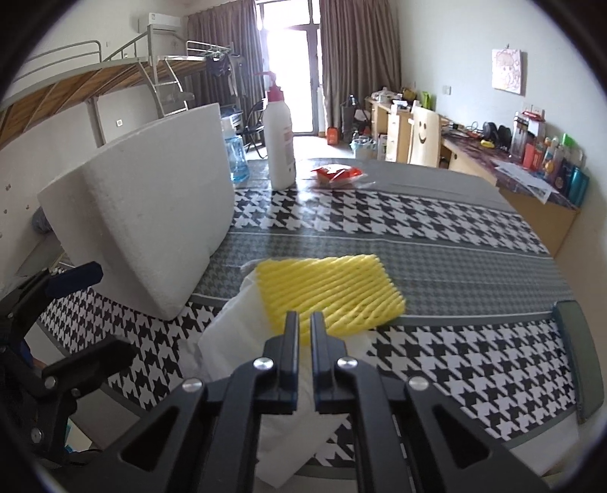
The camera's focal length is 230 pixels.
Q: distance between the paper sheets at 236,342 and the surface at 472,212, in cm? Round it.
~39cm.
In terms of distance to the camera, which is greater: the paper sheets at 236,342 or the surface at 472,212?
The surface at 472,212.
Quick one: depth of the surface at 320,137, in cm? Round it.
~338cm.
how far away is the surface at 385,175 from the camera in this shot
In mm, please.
~405mm.
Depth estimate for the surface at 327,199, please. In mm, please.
~341mm.
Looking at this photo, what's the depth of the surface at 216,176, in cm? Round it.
~23cm.
